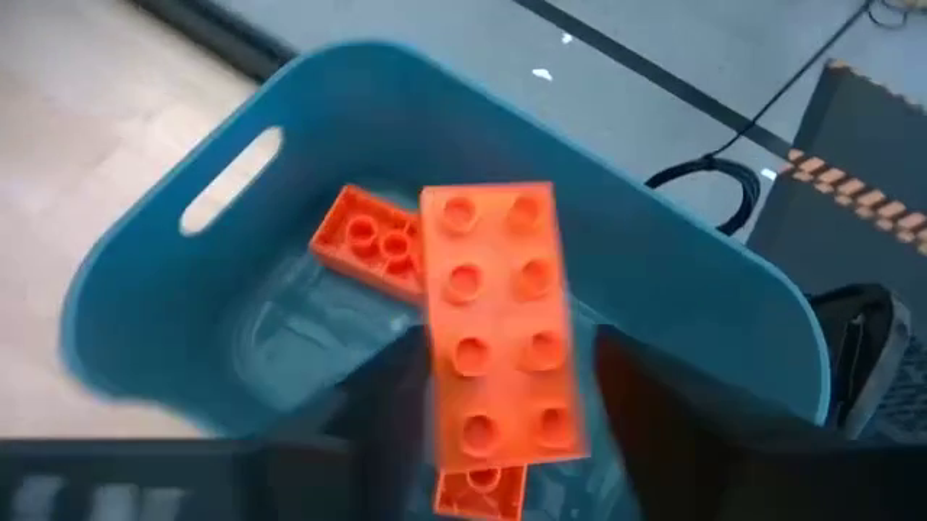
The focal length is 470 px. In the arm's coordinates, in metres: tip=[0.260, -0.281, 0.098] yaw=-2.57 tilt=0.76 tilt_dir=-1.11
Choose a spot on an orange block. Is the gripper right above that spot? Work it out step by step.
Orange block: at (507, 404)
Going straight down, the gripper lands at: (510, 342)
Error right in the image ≈ -0.002 m
Error up in the image ≈ -0.014 m
Image right, in the arm's axes = (cos(yaw), sin(yaw)) = (cos(-2.57), sin(-2.57)) = (-0.841, -0.541)
Image up, in the arm's axes = (-sin(yaw), cos(yaw)) = (0.541, -0.841)
Move = error right * image right + error up * image up = -0.002 * (-0.841, -0.541) + (-0.014) * (0.541, -0.841) = (-0.006, 0.013) m
Goal = tip + move = (0.260, -0.281) + (-0.006, 0.013) = (0.254, -0.268) m
Distance to move = sqrt((-0.006)^2 + 0.013^2) = 0.014 m
Lined up (within 0.02 m)? 0.014 < 0.02, so yes
